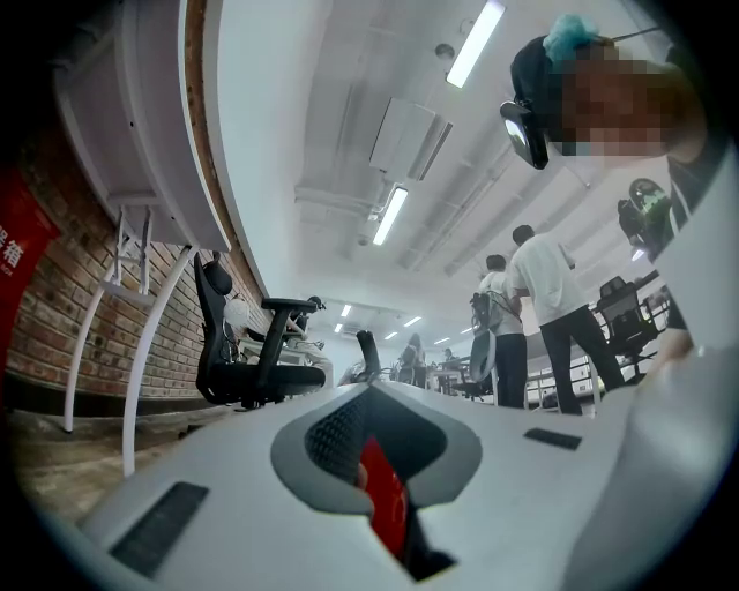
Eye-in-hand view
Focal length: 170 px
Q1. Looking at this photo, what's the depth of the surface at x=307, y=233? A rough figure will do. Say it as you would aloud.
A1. Three hundred twenty-four centimetres

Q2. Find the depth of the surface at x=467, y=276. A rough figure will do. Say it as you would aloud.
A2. Four hundred twenty-seven centimetres

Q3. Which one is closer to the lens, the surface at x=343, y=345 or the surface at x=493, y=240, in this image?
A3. The surface at x=493, y=240

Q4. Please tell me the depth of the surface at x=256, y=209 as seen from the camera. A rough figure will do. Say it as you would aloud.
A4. One hundred thirty-two centimetres

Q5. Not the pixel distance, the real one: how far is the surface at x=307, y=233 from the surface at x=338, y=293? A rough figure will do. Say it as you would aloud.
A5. One hundred fifty-three centimetres

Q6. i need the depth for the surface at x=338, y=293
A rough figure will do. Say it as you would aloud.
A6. Four hundred eight centimetres

